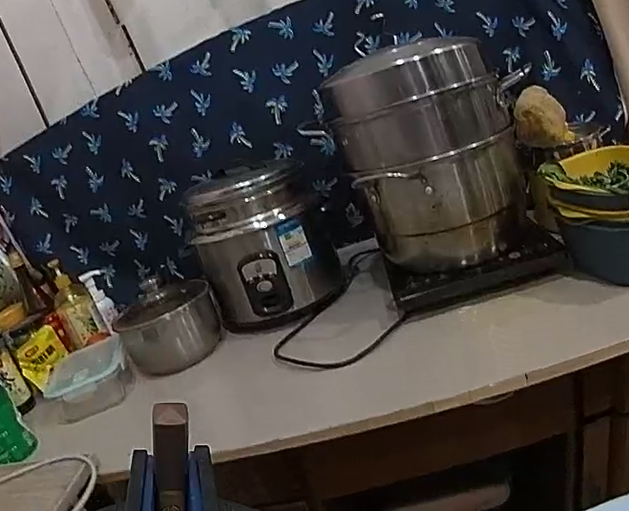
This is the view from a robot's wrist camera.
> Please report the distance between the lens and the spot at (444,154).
It's about 72.3cm away.
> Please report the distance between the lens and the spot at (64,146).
It's about 110.3cm away.
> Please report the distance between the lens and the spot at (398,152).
It's about 74.5cm away.
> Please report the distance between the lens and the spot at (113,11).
It's about 111.2cm away.
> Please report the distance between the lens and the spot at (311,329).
It's about 86.9cm away.
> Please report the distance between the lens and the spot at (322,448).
It's about 71.9cm away.
